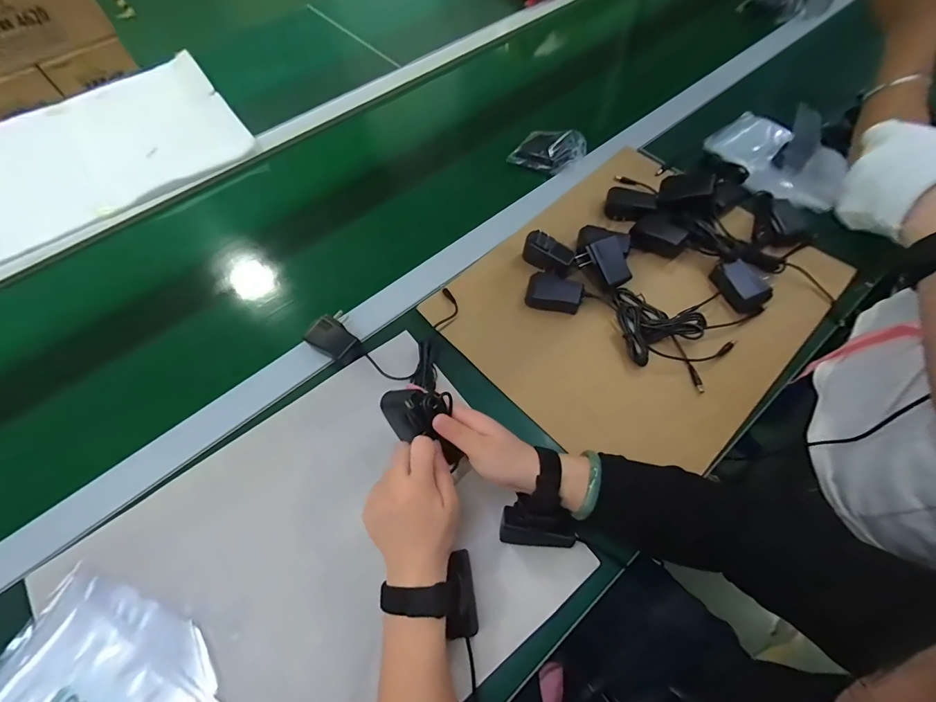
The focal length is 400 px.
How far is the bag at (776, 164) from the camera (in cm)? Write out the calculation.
Opposite edges: (704, 150), (836, 150)
True span ≈ 21.7 cm
Apparent span = 836 - 704 = 132 px
Depth = focal length · true span / apparent span = 400 · 21.7 / 132 = 65.8 cm
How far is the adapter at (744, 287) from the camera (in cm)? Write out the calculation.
Opposite edges: (718, 263), (763, 308)
True span ≈ 8.6 cm
Apparent span = √((763 - 718)² + (308 - 263)²) = 64 px
Depth = focal length · true span / apparent span = 400 · 8.6 / 64 = 53.8 cm
